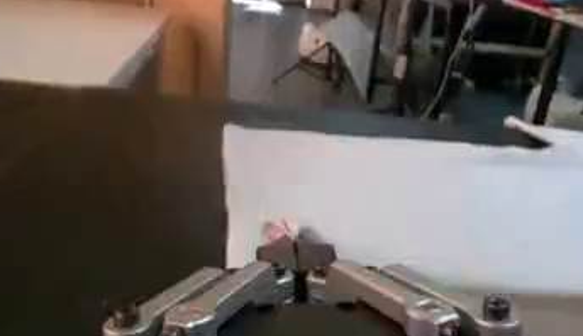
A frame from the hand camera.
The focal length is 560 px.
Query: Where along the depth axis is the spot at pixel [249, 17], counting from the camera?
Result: 5570 mm
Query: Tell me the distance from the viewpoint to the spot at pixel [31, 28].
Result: 920 mm
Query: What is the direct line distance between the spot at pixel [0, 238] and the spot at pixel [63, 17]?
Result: 757 mm
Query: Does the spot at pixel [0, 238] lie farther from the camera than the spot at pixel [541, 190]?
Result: No
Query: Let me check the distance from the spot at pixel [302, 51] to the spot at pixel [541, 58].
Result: 1704 mm
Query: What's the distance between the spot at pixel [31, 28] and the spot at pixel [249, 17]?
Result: 4825 mm
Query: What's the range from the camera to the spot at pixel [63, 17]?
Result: 1018 mm
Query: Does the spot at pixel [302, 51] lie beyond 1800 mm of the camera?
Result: Yes
